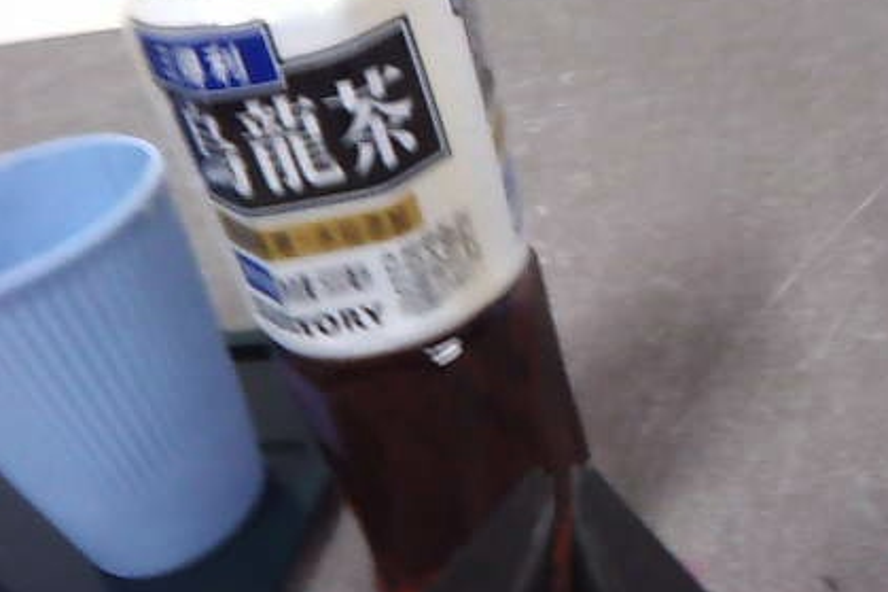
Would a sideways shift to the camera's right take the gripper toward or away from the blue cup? Away from.
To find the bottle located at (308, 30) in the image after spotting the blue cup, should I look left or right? Right.
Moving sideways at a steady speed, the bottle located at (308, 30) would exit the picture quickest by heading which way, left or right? Left.
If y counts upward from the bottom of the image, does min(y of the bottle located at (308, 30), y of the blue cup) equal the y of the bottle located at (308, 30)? No.
